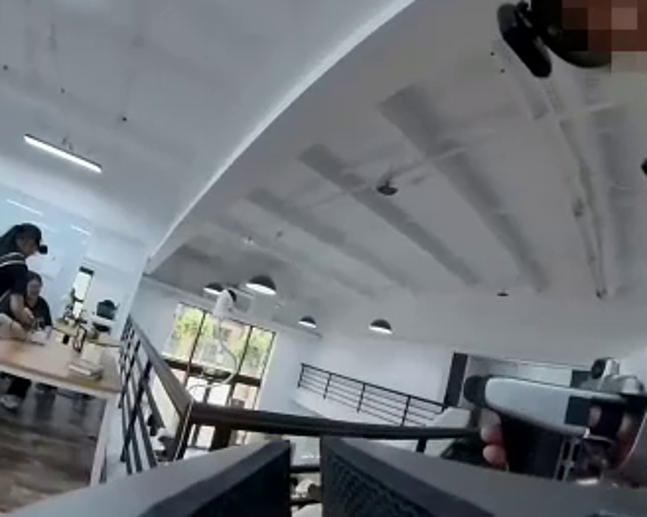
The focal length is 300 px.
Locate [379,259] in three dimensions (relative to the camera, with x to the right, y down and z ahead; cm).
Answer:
(112.5, 1.4, 594.0)

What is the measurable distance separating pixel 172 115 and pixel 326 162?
82.33 inches

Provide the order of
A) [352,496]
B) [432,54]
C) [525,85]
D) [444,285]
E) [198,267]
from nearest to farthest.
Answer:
[352,496]
[432,54]
[525,85]
[444,285]
[198,267]

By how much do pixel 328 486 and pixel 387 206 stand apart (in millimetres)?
4462

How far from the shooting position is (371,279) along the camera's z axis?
22.337 ft

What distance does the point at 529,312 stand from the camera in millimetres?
5293

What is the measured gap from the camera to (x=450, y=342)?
19.688 feet

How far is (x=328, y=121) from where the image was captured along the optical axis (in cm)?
113.4

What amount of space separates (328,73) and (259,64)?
214.4 centimetres

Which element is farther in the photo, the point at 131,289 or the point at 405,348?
the point at 405,348

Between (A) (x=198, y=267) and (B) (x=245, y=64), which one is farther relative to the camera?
(A) (x=198, y=267)

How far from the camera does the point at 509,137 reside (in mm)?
2524

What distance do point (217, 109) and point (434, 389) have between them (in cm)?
646.0

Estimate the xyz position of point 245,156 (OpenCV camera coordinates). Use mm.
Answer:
(-398, -534, 1493)

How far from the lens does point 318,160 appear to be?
148.08 inches

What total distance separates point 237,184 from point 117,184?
4516 millimetres

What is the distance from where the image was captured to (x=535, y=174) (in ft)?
9.235

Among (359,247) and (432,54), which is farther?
(359,247)

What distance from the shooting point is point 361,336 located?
703.2cm

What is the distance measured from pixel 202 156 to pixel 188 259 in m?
3.680

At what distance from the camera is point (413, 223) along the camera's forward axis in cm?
464.3

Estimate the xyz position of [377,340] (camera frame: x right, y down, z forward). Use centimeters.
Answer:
(130.4, 193.3, 685.9)

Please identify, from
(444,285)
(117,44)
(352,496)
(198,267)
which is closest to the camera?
(352,496)
